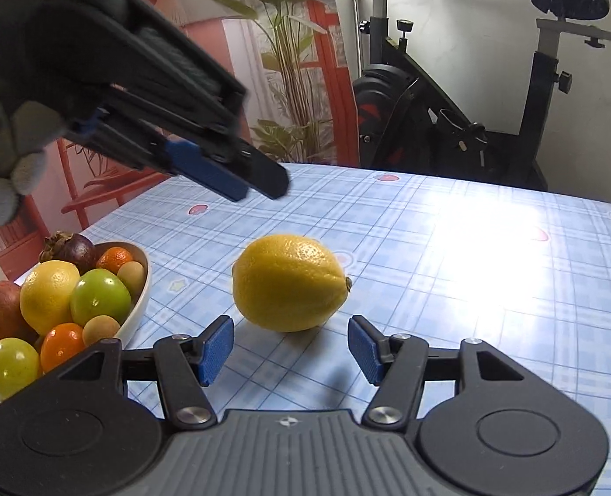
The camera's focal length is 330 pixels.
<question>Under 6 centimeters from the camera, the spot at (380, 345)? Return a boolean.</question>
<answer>false</answer>
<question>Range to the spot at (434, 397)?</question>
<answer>12.7 centimeters</answer>
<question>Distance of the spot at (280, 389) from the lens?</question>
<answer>15.8 centimeters</answer>
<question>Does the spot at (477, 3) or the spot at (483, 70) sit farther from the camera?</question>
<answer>the spot at (483, 70)</answer>
